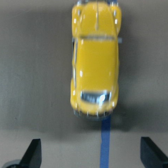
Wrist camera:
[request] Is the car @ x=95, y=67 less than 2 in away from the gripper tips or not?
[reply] No.
